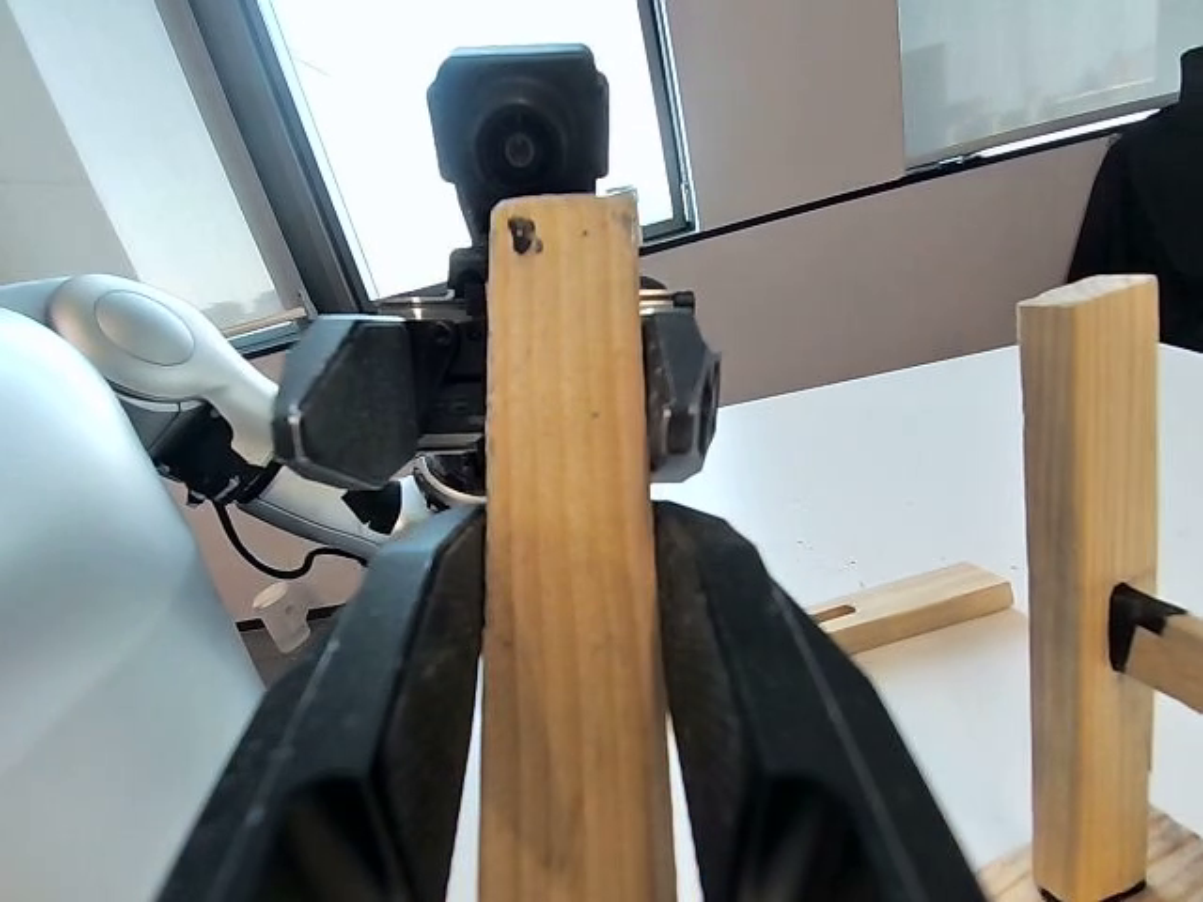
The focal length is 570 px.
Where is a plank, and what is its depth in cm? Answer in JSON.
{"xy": [574, 793], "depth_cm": 8.3}
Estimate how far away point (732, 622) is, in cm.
6.5
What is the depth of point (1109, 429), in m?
0.166
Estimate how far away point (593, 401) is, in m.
0.095
